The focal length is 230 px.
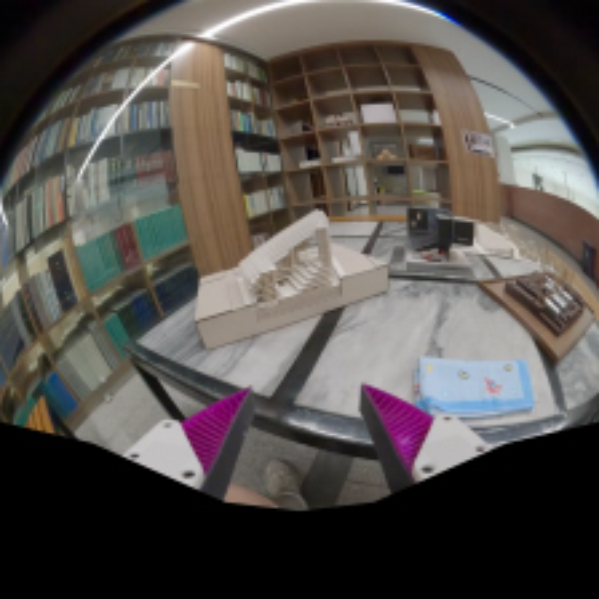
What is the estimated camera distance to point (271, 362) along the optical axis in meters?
0.478

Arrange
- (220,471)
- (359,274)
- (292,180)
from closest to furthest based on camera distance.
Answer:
(220,471) < (359,274) < (292,180)

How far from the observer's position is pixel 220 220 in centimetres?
190.7

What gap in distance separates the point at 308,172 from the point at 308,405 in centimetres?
360.4

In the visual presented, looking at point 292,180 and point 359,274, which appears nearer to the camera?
point 359,274

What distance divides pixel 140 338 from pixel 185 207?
50.49 inches

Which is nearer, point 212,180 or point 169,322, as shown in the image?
point 169,322

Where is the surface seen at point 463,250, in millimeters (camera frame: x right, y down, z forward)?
(829, -248, 949)

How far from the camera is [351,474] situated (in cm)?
58.0

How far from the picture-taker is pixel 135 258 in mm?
1197

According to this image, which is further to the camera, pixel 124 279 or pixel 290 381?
pixel 124 279

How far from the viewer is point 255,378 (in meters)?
0.441

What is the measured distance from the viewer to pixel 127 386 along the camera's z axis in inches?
41.28

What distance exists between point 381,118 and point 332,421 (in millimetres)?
3282

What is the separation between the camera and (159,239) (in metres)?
1.358

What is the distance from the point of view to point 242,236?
2187 millimetres

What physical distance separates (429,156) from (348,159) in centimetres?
120.5

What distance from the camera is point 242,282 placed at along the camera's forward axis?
2.227ft

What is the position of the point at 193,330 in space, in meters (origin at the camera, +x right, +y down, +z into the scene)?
(-0.316, 0.093, 0.645)

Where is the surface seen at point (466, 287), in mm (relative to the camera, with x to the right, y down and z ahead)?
(547, -38, 625)

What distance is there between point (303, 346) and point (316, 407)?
0.176 meters

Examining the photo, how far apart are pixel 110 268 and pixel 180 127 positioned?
1.277 m

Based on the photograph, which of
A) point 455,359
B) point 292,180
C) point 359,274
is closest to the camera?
point 455,359
